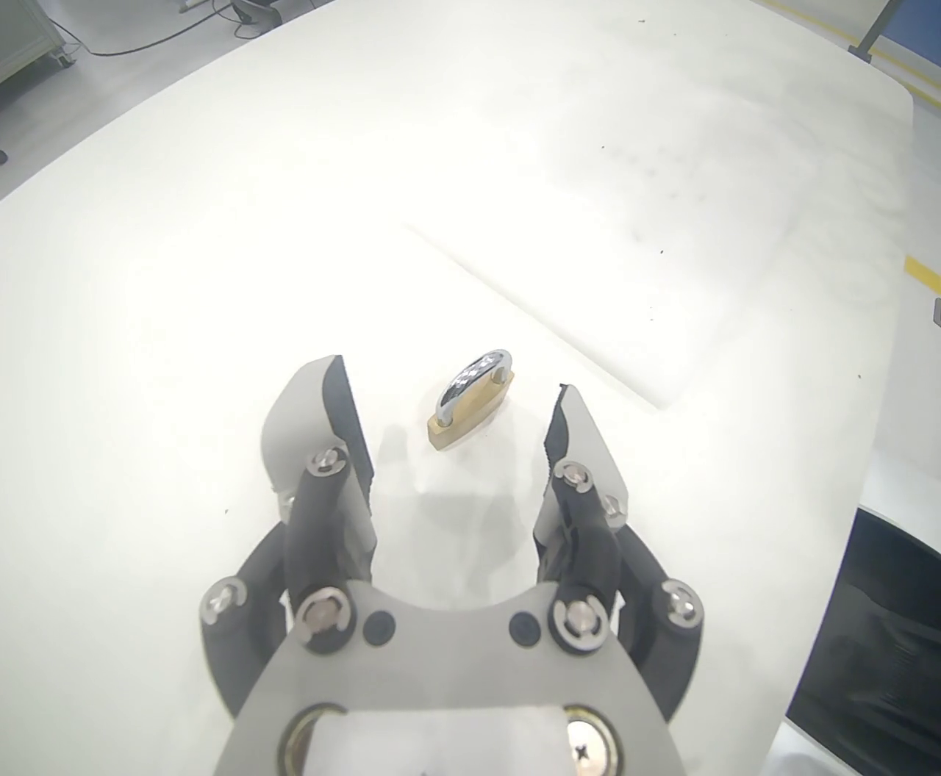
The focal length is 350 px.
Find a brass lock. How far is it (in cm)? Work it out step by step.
Position in the image: (478, 389)
Endpoints: (429, 438), (511, 357)
Size in the image = sqrt((511 - 429)^2 + (438 - 357)^2) = 115 px
True size: about 5.0 cm
Distance = focal length * true size / size in the image = 350 * 5.0 / 115 = 15.2 cm
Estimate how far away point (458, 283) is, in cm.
21.3
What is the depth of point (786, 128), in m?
0.29
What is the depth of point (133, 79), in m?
1.57
